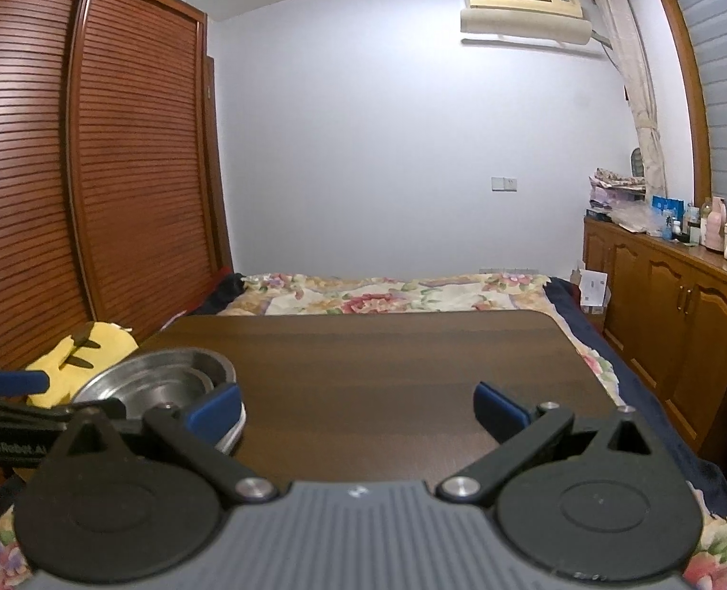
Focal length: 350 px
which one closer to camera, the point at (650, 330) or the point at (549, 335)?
Going with the point at (549, 335).

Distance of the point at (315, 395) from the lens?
It's about 14.1 inches away.

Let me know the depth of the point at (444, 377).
Somewhere near 14.6 inches.

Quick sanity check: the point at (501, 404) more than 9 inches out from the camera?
no

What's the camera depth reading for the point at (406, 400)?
Estimated at 13.4 inches.

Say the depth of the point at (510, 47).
Approximately 65.1 inches.

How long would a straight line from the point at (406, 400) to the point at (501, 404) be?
Best guess: 9.8 inches.

